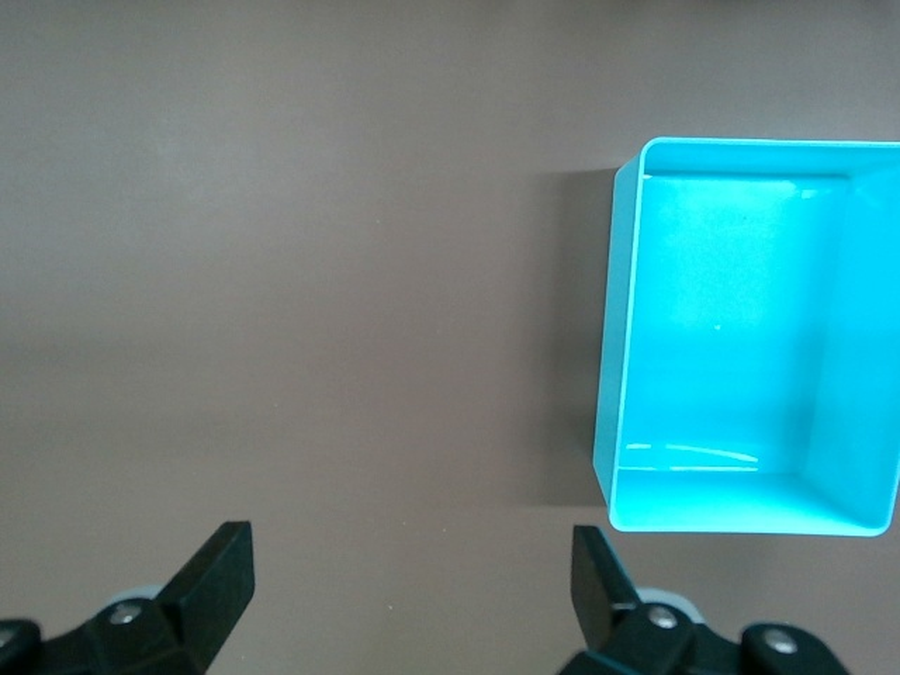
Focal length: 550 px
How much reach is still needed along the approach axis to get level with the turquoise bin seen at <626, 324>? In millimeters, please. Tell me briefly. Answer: Looks like 279mm.
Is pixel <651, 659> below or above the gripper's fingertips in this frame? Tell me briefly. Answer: Pixel <651, 659> appears below the gripper's fingertips in the frame.
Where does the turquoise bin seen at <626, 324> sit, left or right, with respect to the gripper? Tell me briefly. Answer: Pretty sure it's right.
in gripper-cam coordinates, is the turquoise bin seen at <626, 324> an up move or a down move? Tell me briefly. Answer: Nudge it up.
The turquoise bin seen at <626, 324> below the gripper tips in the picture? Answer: No.
